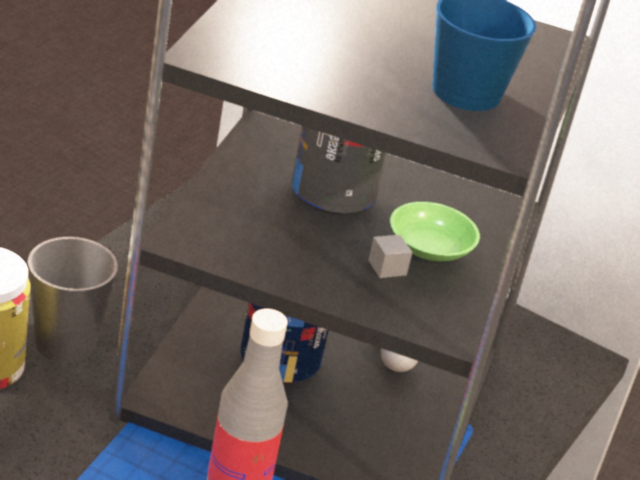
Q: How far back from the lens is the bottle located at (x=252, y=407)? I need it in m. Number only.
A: 1.29
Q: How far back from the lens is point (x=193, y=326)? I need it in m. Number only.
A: 1.58
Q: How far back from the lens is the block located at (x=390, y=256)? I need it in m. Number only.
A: 1.36
